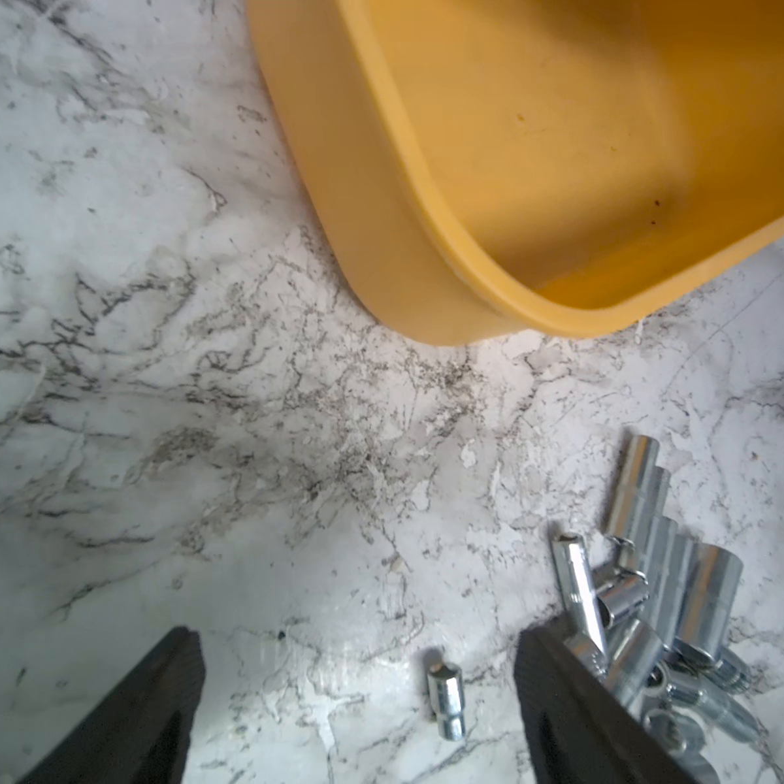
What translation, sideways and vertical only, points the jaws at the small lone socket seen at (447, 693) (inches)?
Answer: right: 1.2; down: 2.1
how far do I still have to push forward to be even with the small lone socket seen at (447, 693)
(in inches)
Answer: 0.9
